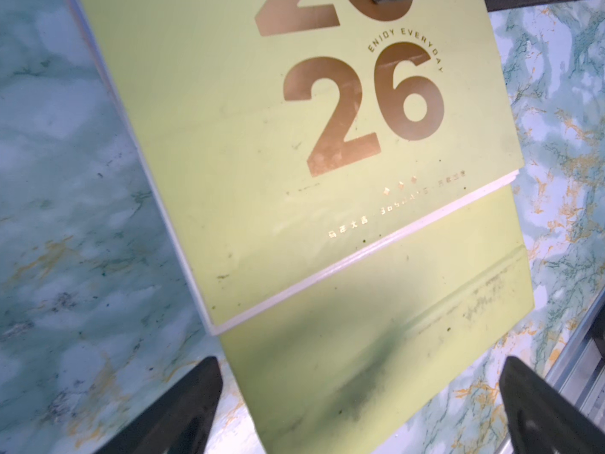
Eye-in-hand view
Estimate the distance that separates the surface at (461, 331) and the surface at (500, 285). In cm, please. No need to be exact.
3 cm.
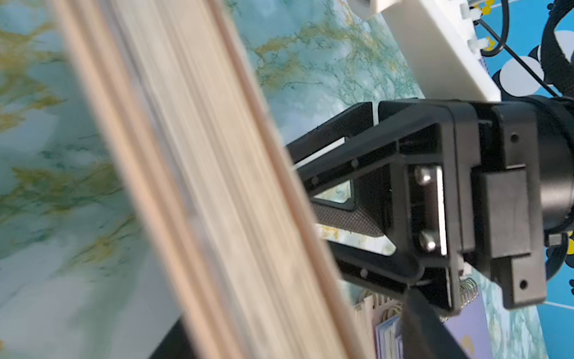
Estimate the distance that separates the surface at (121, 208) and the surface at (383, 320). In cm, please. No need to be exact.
20 cm.
